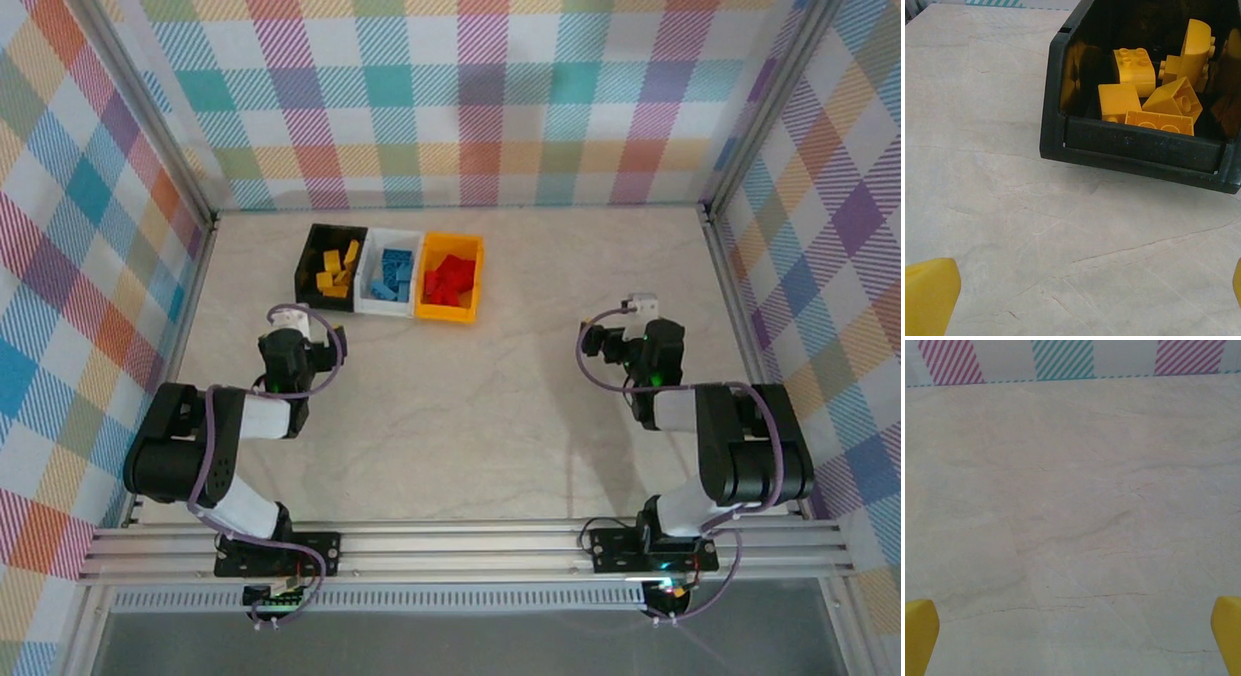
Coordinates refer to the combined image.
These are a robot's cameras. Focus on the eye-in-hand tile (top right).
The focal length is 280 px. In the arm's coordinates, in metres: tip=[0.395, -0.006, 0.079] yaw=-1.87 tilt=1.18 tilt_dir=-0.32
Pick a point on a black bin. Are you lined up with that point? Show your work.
Black bin: at (1140, 143)
Spot straight below the gripper: (1091, 317)
Error right in the image ≈ 0.028 m
Error up in the image ≈ 0.083 m
Image right, in the arm's axes = (cos(yaw), sin(yaw)) = (cos(-1.87), sin(-1.87)) = (-0.295, -0.956)
Image up, in the arm's axes = (-sin(yaw), cos(yaw)) = (0.956, -0.295)
Move = error right * image right + error up * image up = 0.028 * (-0.295, -0.956) + 0.083 * (0.956, -0.295) = (0.071, -0.051) m
Goal = tip + move = (0.395, -0.006) + (0.071, -0.051) = (0.466, -0.057) m
Length of the move = sqrt(0.071^2 + (-0.051)^2) = 0.087 m
Lined up (within 0.02 m)? 0.087 >= 0.02, so no
